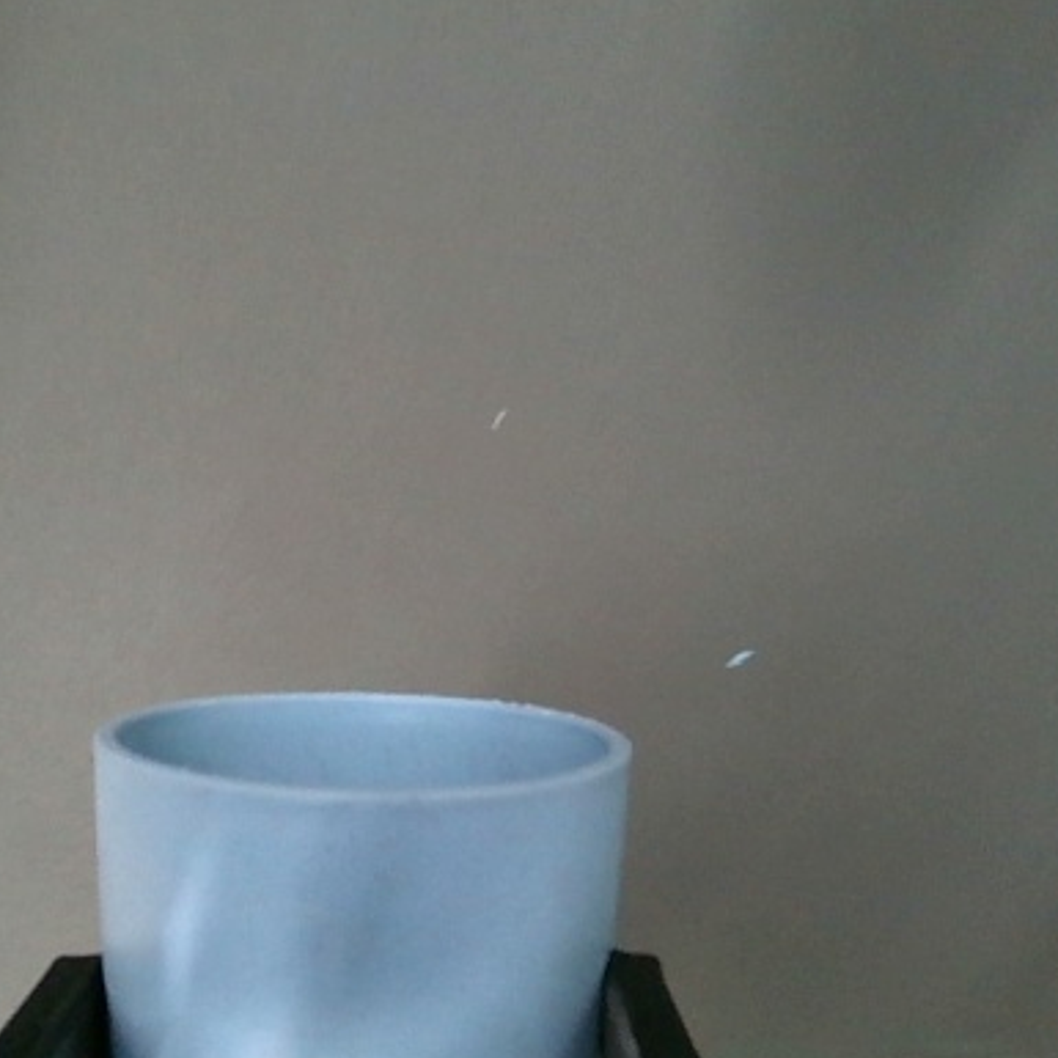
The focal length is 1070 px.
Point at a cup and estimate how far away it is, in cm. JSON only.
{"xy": [361, 886], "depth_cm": 12.0}
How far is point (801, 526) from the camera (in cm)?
45.3
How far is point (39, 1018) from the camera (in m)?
0.13
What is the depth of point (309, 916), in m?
0.12
